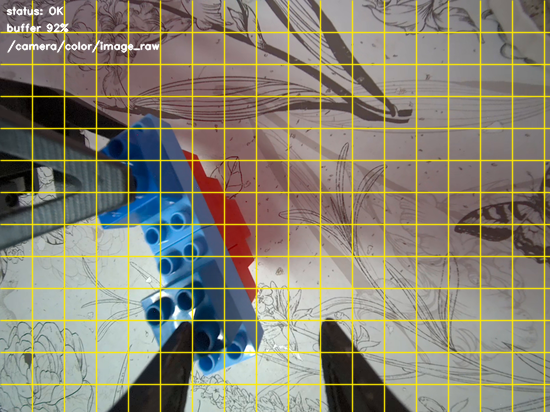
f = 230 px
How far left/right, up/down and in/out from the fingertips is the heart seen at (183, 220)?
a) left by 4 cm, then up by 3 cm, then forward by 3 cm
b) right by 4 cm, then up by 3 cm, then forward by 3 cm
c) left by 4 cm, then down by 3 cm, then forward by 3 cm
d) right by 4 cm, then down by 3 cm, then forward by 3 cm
a
